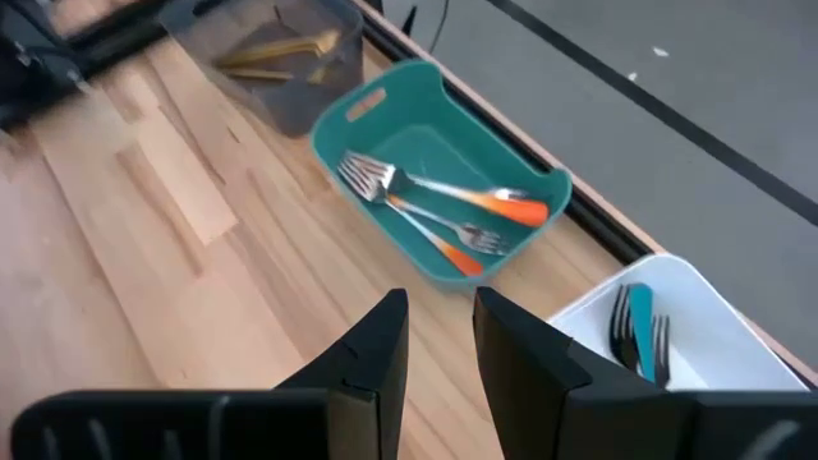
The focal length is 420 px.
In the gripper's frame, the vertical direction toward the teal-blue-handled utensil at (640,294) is down.
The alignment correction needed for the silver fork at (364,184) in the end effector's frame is 2.0 inches left and 1.8 inches down.
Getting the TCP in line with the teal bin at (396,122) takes 0.8 inches left and 0.4 inches up.
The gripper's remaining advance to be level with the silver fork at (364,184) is 12.2 inches.
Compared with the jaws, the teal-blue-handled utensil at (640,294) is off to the right.
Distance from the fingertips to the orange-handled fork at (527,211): 10.4 inches.
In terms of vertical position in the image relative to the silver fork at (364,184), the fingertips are further down.
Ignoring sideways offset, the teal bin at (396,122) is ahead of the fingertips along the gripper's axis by 13.9 inches.
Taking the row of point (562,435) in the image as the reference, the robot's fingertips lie above it.
